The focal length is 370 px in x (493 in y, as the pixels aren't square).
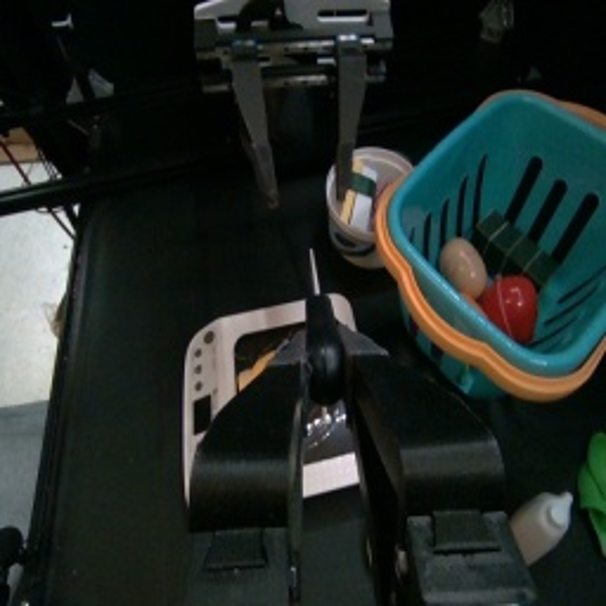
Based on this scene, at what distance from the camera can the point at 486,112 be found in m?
0.38

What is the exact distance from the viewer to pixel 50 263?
141.6 centimetres

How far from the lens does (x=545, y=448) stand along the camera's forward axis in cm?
34.4

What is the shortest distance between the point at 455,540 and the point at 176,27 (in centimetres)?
67.0

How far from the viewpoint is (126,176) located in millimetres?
527

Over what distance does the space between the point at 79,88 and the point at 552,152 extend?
2.262 feet

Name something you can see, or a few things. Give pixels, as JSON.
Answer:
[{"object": "blade", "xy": [316, 273]}]

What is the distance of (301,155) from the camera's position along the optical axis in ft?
1.70

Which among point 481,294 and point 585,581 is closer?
point 585,581

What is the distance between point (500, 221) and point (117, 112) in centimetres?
59.8

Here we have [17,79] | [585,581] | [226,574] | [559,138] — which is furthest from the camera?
[17,79]

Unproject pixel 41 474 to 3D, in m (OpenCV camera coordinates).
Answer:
(-0.250, 0.123, 0.348)

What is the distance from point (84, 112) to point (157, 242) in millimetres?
290

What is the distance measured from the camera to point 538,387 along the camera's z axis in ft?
0.82

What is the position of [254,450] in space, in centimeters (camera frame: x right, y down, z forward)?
(-1.0, 2.3, 7.5)

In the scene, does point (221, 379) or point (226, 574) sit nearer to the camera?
point (226, 574)

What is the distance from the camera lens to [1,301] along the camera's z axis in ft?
4.39

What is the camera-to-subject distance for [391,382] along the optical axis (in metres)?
0.10
